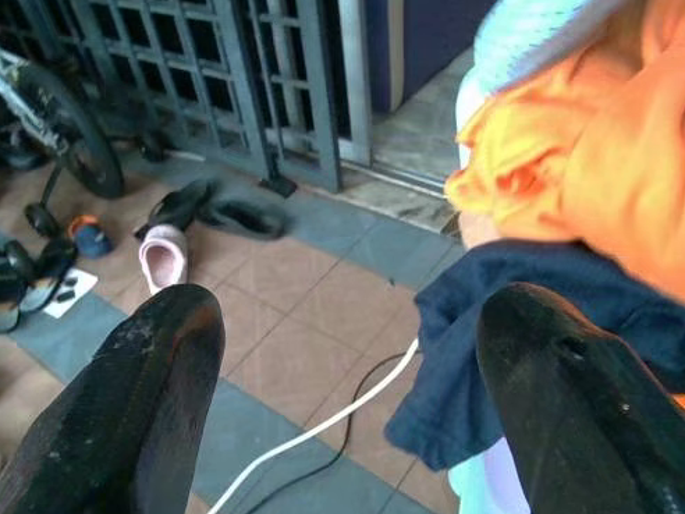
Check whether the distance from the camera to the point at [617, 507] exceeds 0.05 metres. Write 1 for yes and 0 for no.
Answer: 1
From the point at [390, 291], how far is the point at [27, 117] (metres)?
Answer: About 0.961 metres.
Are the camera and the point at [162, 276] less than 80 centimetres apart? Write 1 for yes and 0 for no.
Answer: 0
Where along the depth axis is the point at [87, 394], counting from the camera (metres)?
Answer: About 0.063 metres.
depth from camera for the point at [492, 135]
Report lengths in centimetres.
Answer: About 25.7 centimetres.
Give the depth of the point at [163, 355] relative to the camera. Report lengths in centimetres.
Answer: About 7.1 centimetres.
